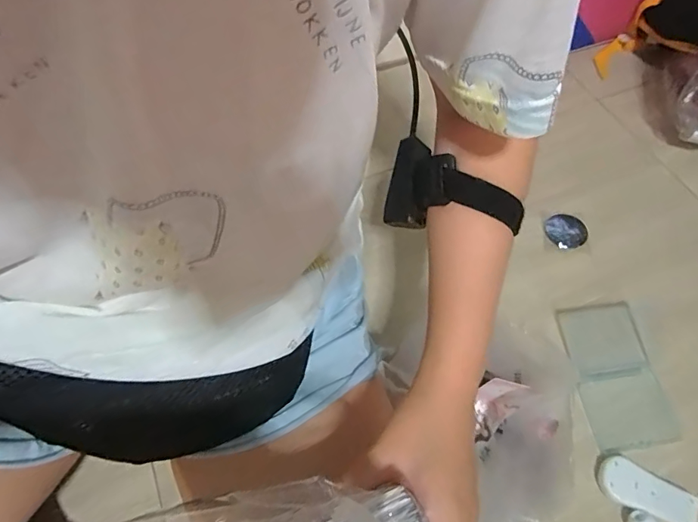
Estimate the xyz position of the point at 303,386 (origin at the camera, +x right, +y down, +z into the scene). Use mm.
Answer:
(-36, 103, 381)

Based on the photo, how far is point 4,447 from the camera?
14.97 inches

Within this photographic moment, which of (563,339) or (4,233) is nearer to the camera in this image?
(4,233)

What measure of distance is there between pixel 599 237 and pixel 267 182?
0.57 meters

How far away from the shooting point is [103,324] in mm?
277

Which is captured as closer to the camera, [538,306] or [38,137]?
[38,137]

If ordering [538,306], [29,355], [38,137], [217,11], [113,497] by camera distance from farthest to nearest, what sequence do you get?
[538,306]
[113,497]
[29,355]
[38,137]
[217,11]

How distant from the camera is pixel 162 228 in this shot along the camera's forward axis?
0.23 meters

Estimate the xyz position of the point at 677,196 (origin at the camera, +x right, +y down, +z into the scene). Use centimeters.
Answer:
(49.1, -9.6, 64.9)

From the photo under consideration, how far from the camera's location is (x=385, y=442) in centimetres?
27.6

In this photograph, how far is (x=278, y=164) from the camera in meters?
0.20

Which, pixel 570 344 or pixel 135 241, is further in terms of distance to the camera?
pixel 570 344

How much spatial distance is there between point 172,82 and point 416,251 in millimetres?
469

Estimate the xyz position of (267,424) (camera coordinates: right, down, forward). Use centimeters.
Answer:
(-6.3, 12.9, 37.2)

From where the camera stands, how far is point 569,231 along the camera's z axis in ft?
2.00

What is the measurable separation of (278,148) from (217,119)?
0.083 ft

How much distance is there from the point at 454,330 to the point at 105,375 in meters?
0.21

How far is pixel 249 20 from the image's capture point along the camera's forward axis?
159 millimetres

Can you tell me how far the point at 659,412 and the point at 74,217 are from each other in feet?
1.90

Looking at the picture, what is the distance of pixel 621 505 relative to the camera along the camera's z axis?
44.2 centimetres

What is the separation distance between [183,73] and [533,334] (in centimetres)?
48.3

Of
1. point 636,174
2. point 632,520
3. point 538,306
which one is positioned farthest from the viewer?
point 636,174

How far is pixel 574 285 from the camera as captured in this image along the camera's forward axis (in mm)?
582
